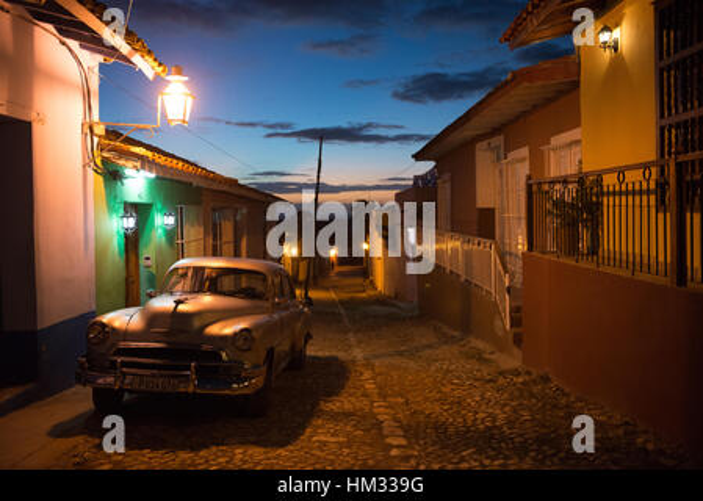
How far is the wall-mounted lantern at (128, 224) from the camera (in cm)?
986.7
